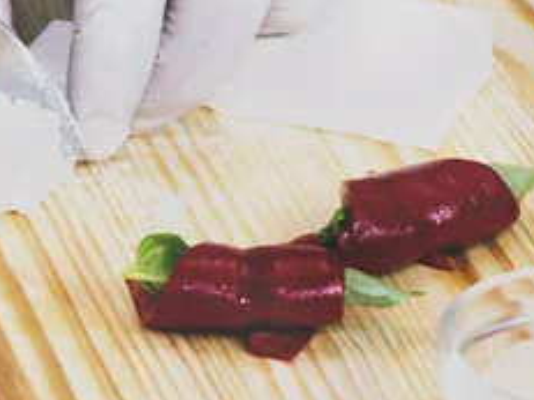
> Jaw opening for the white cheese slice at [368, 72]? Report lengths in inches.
1.5 inches
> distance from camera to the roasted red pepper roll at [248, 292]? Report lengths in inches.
29.2 inches
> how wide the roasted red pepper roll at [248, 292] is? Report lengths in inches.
0.9 inches
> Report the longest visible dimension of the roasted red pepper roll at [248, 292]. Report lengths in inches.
2.6 inches
